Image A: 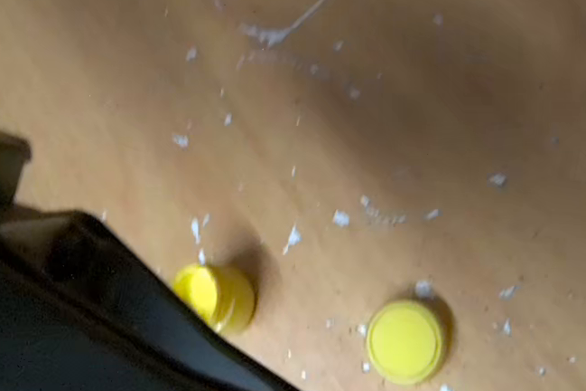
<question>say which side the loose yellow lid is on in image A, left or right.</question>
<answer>right</answer>
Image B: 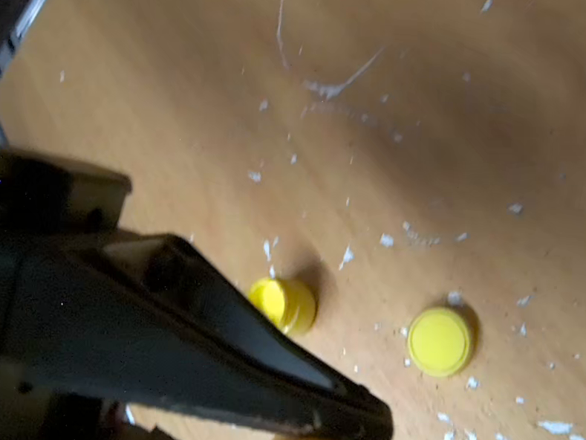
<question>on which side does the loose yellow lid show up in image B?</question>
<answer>right</answer>
